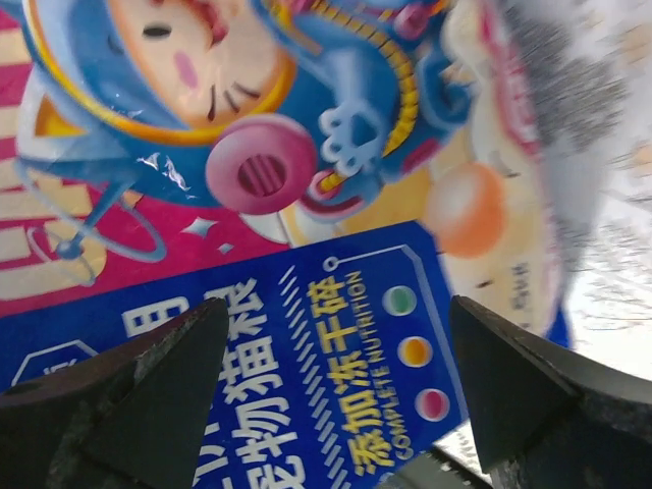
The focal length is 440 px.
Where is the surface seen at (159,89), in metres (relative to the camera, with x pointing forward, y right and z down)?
(0.140, -0.052, -0.049)

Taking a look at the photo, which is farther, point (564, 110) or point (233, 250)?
point (564, 110)

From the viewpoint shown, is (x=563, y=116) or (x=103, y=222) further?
(x=563, y=116)

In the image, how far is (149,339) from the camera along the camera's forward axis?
0.103 m

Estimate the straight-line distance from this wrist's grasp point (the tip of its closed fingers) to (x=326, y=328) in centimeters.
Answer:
1.3

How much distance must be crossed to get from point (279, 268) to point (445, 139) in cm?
8.3

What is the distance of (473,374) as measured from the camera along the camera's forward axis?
121mm

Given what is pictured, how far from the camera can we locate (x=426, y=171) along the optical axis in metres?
0.171

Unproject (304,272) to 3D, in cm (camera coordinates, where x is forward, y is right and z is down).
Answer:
(15.6, -0.8, 1.0)

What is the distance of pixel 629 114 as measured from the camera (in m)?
0.229

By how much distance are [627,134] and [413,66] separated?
14.4cm

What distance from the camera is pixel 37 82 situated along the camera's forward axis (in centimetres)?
13.0

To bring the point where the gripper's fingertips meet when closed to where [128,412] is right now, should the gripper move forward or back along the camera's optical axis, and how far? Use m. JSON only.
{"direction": "back", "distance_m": 0.068}

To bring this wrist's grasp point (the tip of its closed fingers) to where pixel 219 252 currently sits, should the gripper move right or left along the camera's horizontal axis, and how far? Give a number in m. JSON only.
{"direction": "left", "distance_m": 0.039}

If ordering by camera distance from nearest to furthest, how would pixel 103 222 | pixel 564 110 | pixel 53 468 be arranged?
1. pixel 53 468
2. pixel 103 222
3. pixel 564 110

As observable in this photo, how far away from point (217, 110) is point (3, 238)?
0.234 feet

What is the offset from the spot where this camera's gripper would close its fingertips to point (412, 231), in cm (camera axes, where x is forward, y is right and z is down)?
(2.0, 2.9, -2.5)

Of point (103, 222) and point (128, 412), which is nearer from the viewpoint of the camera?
point (128, 412)

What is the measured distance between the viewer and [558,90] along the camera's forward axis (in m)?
0.250

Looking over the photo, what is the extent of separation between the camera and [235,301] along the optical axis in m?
0.147

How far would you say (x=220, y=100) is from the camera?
146mm

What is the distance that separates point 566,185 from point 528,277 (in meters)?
0.106

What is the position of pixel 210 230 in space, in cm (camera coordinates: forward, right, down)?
(14.6, -3.8, -0.4)

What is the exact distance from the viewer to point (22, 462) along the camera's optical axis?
5.7 centimetres

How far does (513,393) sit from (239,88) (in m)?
0.123

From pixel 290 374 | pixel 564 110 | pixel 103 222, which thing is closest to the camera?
pixel 103 222

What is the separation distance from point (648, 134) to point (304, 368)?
21.7 cm
